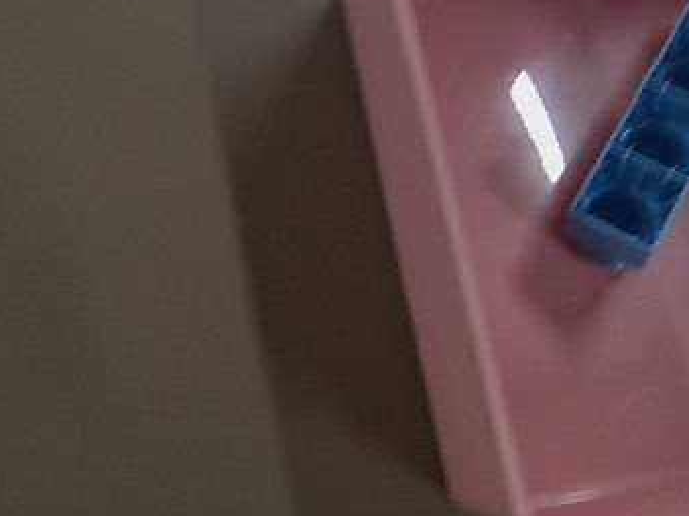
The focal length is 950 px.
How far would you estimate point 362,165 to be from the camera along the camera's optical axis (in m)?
0.35

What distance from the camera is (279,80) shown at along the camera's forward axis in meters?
0.35

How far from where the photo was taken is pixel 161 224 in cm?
33.6

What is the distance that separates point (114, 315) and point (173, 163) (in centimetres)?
5.9

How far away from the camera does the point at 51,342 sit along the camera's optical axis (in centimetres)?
32.5

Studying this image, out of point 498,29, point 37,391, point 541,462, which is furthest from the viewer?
point 498,29

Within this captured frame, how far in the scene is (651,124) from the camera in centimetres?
37.0

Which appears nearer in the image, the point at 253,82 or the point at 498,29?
the point at 253,82

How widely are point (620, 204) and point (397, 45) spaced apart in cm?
12.3

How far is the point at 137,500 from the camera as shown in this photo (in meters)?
0.32

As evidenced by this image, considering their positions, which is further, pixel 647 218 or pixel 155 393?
pixel 647 218

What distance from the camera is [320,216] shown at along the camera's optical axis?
0.34 m

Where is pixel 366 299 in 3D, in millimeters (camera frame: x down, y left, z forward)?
(15, -8, 341)

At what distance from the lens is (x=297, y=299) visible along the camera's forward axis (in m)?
0.34

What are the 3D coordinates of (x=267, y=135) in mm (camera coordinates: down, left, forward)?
(-45, 28, 349)

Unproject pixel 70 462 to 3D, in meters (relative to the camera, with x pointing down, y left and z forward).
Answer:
(0.069, 0.093, 0.317)

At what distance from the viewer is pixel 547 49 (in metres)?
0.38

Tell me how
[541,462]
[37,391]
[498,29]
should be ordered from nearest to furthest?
[37,391] < [541,462] < [498,29]

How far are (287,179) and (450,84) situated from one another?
78 mm

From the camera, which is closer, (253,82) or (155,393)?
(155,393)

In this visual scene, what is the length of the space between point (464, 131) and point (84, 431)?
17.9cm

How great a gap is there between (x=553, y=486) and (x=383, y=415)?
0.07m

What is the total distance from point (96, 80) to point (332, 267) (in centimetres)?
10.9
